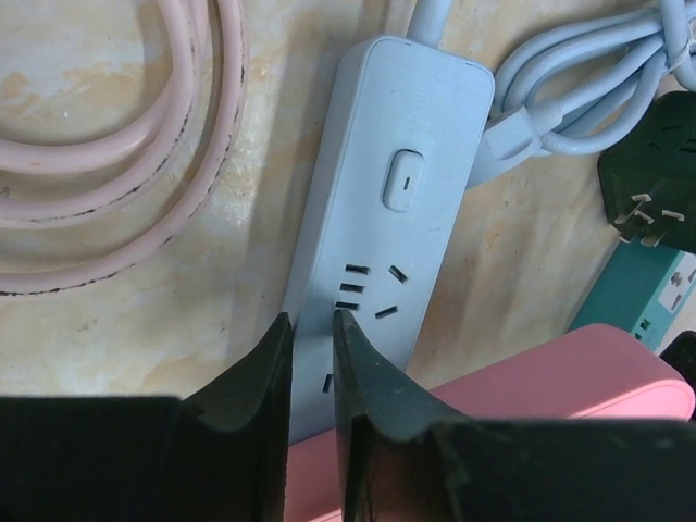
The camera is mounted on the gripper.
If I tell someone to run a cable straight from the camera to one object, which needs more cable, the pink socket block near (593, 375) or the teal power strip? the teal power strip
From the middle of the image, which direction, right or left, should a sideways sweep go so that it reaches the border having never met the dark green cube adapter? left
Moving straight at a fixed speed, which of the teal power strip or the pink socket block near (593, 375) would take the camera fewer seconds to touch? the pink socket block
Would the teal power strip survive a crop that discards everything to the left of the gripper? yes
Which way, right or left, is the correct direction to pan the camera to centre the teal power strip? right
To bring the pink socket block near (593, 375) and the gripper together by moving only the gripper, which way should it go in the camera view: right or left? right
